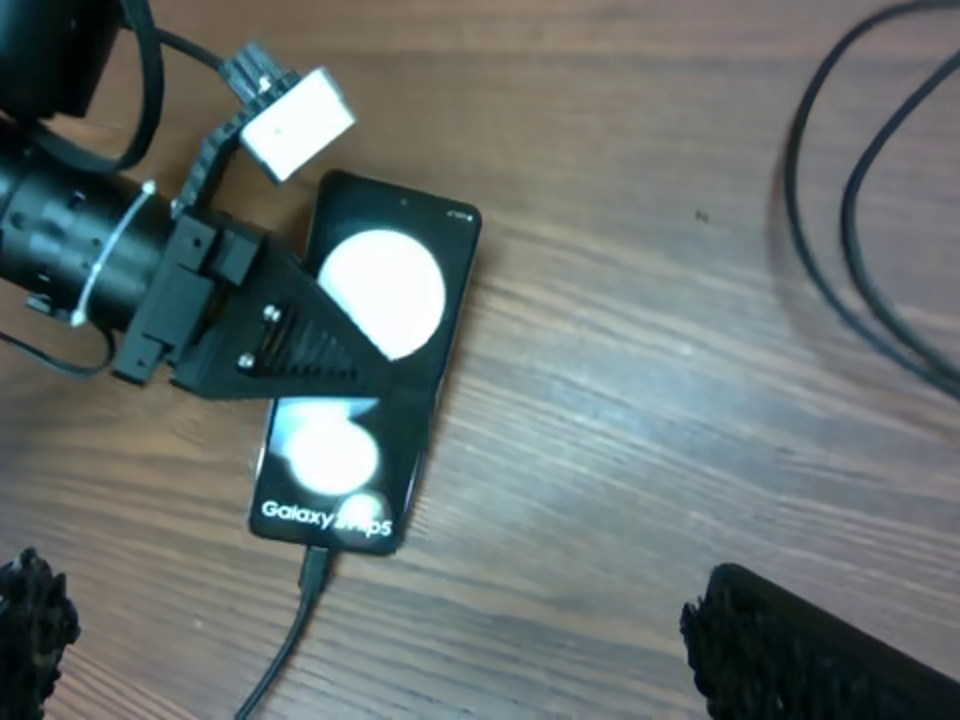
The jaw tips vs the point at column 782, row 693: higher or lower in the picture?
Higher
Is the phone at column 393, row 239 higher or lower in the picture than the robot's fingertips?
Higher
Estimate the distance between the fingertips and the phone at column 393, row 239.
About 0.224 m
